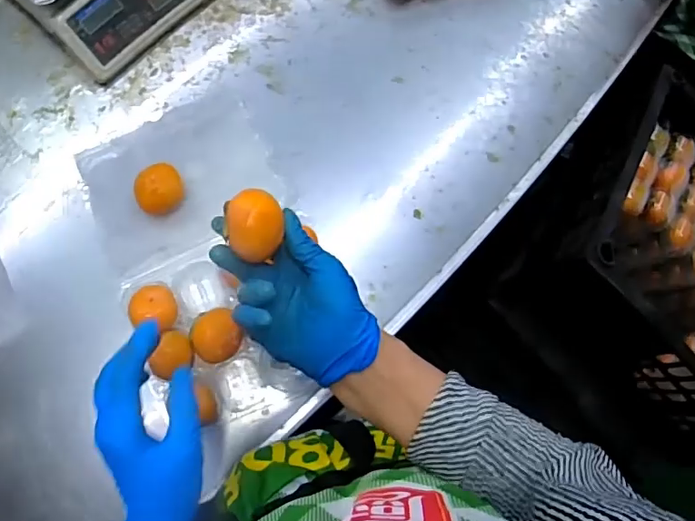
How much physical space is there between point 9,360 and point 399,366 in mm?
452

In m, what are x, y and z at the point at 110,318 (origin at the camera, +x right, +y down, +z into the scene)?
(-0.255, 0.063, 0.561)

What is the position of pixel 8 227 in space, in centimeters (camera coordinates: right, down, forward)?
(-40.0, -4.4, 57.5)

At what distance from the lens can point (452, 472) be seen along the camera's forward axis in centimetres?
37.9

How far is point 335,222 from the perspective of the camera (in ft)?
2.024

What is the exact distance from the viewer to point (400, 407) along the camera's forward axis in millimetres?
391

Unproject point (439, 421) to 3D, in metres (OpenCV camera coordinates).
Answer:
(0.068, 0.112, 0.380)

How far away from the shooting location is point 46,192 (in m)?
0.587

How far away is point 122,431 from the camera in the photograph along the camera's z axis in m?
0.327

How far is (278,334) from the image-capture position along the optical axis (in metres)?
0.416

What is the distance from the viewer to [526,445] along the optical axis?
0.370m

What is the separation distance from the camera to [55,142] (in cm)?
60.3

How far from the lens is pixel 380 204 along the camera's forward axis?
63.4 centimetres
